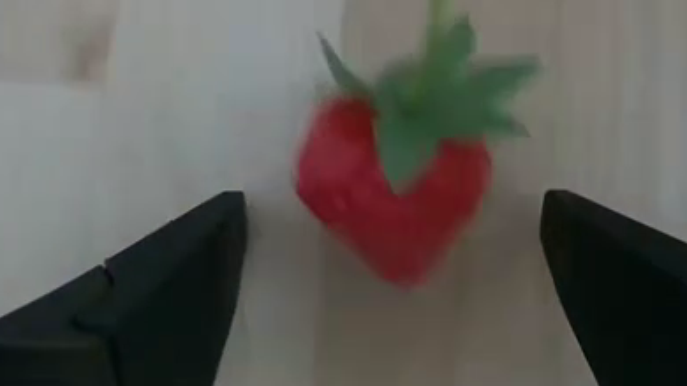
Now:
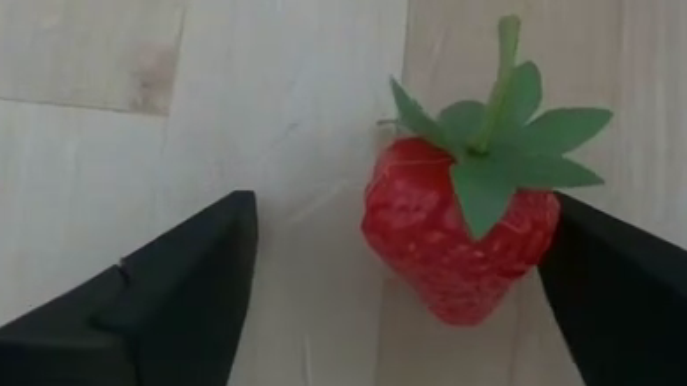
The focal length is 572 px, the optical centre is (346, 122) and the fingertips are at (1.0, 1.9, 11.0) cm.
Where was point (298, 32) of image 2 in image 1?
out of view
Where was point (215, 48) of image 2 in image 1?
[151, 13]
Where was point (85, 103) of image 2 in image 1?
[19, 76]
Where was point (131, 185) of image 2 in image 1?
[68, 158]
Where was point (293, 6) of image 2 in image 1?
out of view
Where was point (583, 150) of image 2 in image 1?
[518, 108]
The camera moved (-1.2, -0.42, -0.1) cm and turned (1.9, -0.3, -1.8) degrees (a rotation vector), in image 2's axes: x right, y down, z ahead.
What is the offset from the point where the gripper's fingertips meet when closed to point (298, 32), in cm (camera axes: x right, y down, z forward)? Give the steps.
Match in image 1: out of view, so can't triangulate
Depth by eye ≈ 12.2 cm
Right of the camera = (x - centre x) * depth / focal length = (298 - 346) * 12.2 / 572 = -1.0 cm
Down from the camera = (y - centre y) * depth / focal length = (32 - 122) * 12.2 / 572 = -1.9 cm
From the fingertips = (right, down, depth) - fingertips = (-1.0, -1.9, 12.2) - (1.0, 1.9, 11.0) = (-2.0, -3.8, 1.2) cm
Would the fingertips close on that exact spot? no
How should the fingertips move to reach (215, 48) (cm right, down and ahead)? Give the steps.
Match in image 1: (151, 13)
Lens distortion: small
With the camera's turn undone = (151, 13) rotated by (-1.9, 0.3, 1.8) degrees = (159, 27)
Shift in x = 159 - 215 = -56 px
Pixels from centre = 159 - 346 = -187 px
Depth = (focal length * move right - pixels from centre * move ahead) / shift = (572 * (-1.2) - (-187) * (-0.1)) / (-56) = (-686.4 - 18.7) / (-56) = -705.1 / (-56) = 12.6 cm
Right of the camera = (x - centre x) * depth / focal length = (215 - 346) * 12.6 / 572 = -2.9 cm
Down from the camera = (y - centre y) * depth / focal length = (48 - 122) * 12.6 / 572 = -1.6 cm
From the fingertips = (right, down, depth) - fingertips = (-2.9, -1.6, 12.6) - (1.0, 1.9, 11.0) = (-3.9, -3.5, 1.6) cm
Would the fingertips close on that exact spot? no
